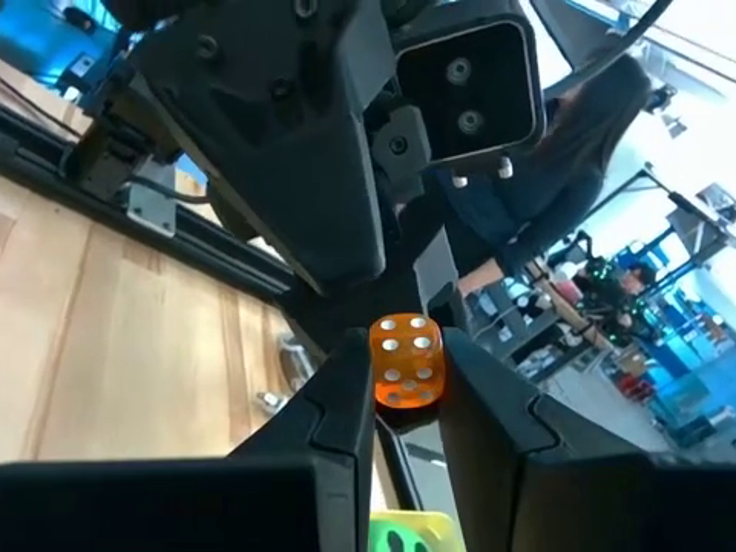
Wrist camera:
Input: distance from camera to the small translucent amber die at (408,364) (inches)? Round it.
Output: 4in, roughly.
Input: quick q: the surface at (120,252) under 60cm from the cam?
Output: yes
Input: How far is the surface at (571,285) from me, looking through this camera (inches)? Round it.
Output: About 142in.
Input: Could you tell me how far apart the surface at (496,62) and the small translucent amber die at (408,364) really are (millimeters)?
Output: Estimated: 116mm.
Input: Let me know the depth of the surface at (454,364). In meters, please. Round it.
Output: The surface at (454,364) sits about 0.09m away.
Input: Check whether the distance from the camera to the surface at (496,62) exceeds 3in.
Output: yes
